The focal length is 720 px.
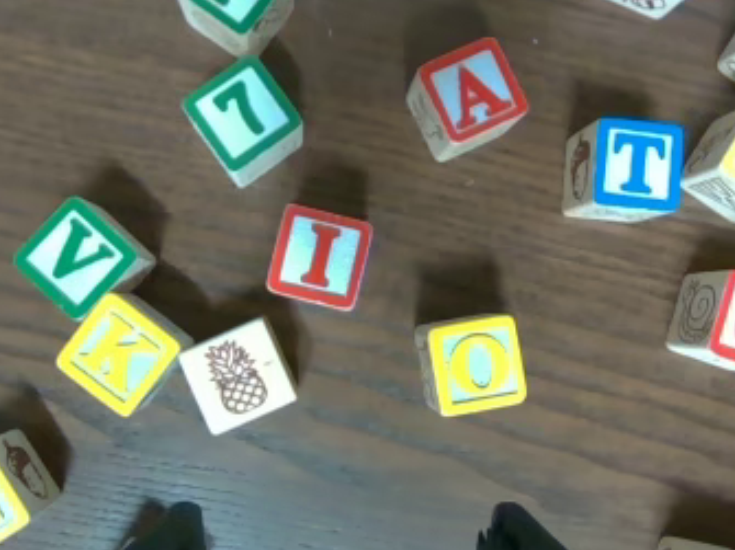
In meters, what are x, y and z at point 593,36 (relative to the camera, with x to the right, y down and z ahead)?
(0.086, -0.091, 0.278)

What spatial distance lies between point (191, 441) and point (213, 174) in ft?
0.324

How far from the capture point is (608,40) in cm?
27.9

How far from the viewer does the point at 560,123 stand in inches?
10.84

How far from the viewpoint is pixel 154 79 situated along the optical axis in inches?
10.34

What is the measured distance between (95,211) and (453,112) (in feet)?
0.402

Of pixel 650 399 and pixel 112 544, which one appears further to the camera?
pixel 650 399

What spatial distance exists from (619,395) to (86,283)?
0.196 meters

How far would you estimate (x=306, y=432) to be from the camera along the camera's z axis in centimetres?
26.1

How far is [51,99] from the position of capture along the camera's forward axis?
25.9 centimetres

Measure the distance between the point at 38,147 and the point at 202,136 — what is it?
0.067m

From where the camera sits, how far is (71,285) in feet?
0.744

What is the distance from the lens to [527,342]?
0.270 meters

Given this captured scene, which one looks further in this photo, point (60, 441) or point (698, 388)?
point (698, 388)

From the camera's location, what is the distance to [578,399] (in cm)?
27.1

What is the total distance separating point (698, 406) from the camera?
0.902 ft

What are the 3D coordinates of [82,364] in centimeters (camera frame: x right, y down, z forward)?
(-9.2, 2.9, 22.6)

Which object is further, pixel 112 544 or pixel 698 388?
pixel 698 388

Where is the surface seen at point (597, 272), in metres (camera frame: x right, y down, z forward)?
(0.087, -0.001, 0.274)

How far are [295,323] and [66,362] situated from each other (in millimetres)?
80

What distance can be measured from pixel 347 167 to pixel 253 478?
120mm
